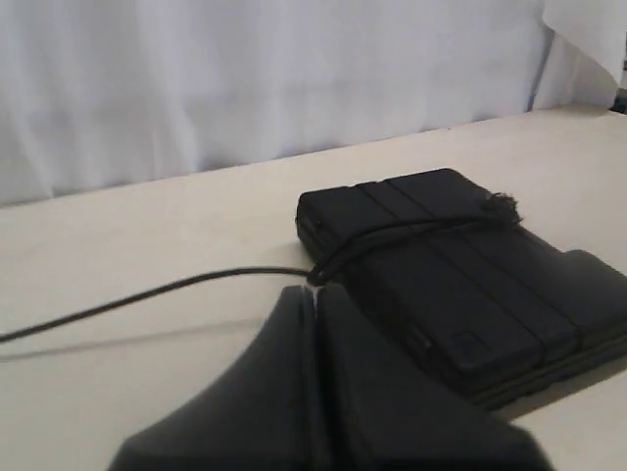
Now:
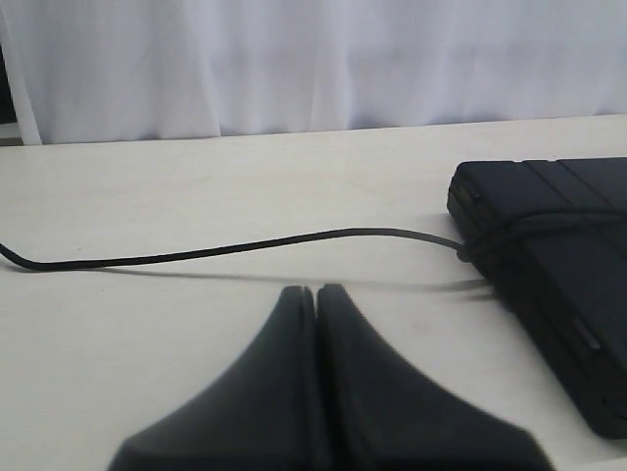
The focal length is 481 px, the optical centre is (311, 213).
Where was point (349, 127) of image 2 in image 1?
[197, 169]
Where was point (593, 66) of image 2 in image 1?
[407, 91]
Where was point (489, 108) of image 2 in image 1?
[327, 137]
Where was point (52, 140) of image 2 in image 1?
out of view
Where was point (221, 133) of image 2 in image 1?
[54, 194]
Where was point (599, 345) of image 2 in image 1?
[430, 344]
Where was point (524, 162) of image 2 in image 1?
[357, 185]
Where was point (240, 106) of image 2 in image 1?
[72, 163]
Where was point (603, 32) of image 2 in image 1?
[410, 61]
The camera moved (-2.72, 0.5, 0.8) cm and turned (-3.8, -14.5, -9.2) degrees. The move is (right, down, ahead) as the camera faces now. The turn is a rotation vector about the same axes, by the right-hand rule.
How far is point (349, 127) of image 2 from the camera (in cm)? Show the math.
In image 1: (197, 169)
Lens distortion: small
With the camera's turn undone = (197, 169) rotated by (3.8, 14.5, 9.2) degrees = (331, 130)
Parallax in x = 331 − 349 = -18 px
Pixels from centre = 331 − 311 = 20 px
Depth = (focal length × move right − pixels from centre × move ahead) ÷ parallax = (481 × (-2.72) − 20 × 0.8) ÷ (-18) = (-1308.32 − 16) ÷ (-18) = -1324.32 ÷ (-18) = 73.6 cm
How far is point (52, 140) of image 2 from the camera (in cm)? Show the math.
In image 1: out of view, so can't triangulate
Depth ≈ 63.5 cm
